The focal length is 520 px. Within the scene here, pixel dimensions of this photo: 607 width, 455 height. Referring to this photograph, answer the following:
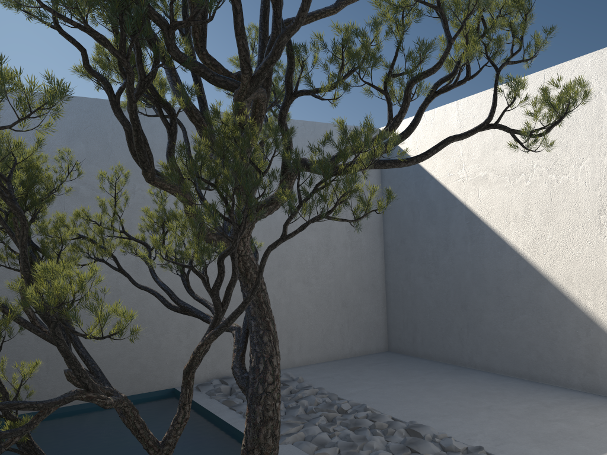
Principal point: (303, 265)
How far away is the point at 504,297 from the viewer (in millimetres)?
5001

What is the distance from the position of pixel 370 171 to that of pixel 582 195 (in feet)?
8.57

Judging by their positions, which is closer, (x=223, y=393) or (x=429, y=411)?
(x=429, y=411)

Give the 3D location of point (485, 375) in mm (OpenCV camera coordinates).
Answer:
(1751, 1065, 5053)

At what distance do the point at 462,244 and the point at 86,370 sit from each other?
4176mm

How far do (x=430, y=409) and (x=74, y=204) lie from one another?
351 cm

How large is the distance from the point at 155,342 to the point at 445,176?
343cm

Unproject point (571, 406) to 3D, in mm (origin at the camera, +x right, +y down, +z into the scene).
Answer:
(2043, 1076, 3993)

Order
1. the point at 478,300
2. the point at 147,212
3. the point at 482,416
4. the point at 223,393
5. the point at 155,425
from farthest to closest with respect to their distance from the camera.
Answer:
the point at 478,300 → the point at 223,393 → the point at 155,425 → the point at 482,416 → the point at 147,212

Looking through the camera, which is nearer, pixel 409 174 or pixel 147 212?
pixel 147 212

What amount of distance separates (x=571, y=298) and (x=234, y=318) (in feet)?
11.8

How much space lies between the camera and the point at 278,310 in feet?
18.8

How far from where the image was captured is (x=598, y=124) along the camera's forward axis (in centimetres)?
416

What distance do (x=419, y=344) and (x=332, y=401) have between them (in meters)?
2.03

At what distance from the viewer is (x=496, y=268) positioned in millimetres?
5063

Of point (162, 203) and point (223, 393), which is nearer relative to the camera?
point (162, 203)

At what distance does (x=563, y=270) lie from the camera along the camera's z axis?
447 cm

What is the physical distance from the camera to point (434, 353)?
5827 millimetres

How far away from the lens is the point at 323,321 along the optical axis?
6.02 m

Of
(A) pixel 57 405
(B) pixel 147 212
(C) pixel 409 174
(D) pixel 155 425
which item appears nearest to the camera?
(A) pixel 57 405

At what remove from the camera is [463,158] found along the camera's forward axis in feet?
17.5

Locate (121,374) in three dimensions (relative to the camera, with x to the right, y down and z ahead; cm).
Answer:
(-170, 102, 488)

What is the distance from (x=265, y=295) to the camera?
2433 mm
